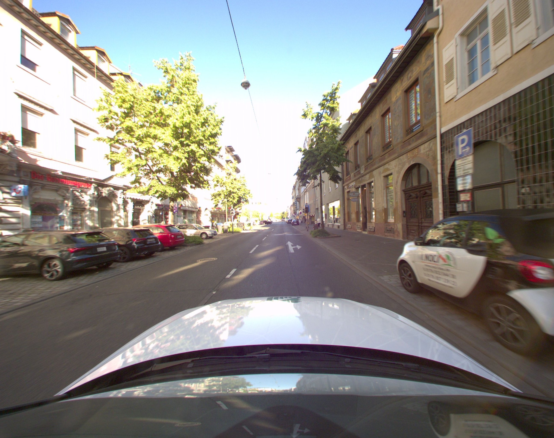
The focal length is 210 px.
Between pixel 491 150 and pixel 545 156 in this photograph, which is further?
pixel 491 150

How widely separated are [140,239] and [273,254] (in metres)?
5.67

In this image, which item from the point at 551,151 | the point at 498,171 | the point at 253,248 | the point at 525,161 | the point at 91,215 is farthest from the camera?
the point at 91,215

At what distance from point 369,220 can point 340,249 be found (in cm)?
693

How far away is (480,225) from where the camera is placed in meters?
2.74

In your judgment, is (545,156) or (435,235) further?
(545,156)

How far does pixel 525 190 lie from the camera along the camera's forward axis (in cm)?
550

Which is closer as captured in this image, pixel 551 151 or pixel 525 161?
pixel 551 151

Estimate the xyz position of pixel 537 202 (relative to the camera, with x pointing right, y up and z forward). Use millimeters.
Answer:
(6495, 382, 5251)

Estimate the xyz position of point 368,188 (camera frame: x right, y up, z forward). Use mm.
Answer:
(6594, 2166, 15574)

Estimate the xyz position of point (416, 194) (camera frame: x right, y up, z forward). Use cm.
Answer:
(671, 112, 1026)

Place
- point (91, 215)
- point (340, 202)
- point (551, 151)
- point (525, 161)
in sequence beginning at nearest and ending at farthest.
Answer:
point (551, 151) → point (525, 161) → point (91, 215) → point (340, 202)

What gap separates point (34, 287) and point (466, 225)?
941 cm

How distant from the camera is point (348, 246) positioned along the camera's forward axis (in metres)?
10.5

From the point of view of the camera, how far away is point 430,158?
9.01m

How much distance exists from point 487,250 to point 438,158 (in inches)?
292

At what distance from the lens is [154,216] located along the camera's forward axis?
67.2 feet

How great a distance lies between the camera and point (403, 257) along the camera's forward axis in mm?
4271

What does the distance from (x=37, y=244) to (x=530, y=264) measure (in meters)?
10.6

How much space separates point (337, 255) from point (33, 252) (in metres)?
9.85

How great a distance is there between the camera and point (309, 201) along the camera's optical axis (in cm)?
4742

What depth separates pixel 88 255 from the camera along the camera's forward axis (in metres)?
6.32

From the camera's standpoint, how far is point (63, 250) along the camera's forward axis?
6.01 m
